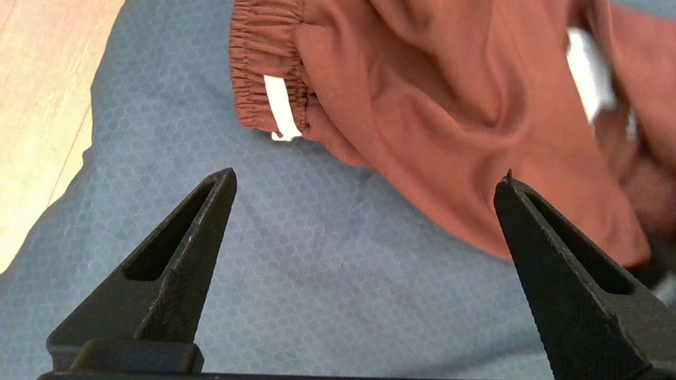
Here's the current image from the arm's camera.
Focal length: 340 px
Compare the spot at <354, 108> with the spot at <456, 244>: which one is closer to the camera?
The spot at <354, 108>
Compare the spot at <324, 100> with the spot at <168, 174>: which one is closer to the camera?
The spot at <324, 100>
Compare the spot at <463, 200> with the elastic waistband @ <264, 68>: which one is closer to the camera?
The elastic waistband @ <264, 68>
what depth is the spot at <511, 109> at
19.9 centimetres
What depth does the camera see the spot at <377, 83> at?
19.0 centimetres
